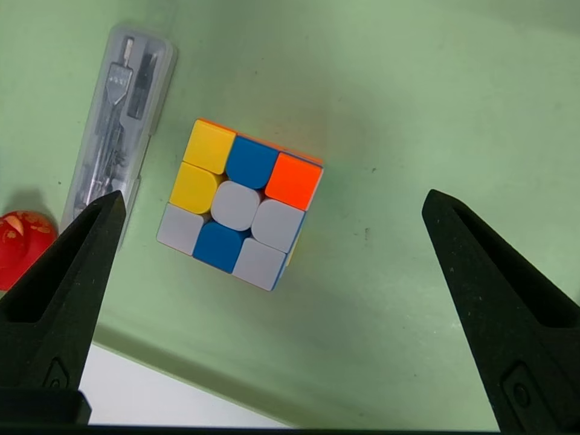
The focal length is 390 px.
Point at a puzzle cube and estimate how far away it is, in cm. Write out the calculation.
Position in the image: (248, 180)
Edge pixels: (217, 268), (260, 141)
Apparent size = √((260 - 217)² + (268 - 141)²) = 134 px
Physical size ≈ 5.6 cm
Depth = focal length · physical size / apparent size = 390 · 5.6 / 134 = 16.3 cm
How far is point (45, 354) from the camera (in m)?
0.074
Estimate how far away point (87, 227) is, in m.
0.107
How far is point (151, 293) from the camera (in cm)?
23.9
